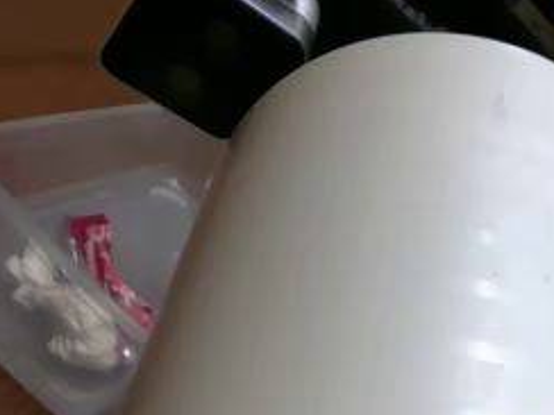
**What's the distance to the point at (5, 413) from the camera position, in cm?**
47.7 centimeters.

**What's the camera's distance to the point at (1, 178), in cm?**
54.5 centimeters.

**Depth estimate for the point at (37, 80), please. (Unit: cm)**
78.5 centimeters.

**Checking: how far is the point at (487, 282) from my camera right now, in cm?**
7.4 centimeters.

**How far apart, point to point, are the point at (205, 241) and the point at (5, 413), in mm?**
431 millimeters.

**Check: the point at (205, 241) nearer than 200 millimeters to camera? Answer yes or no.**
Yes.

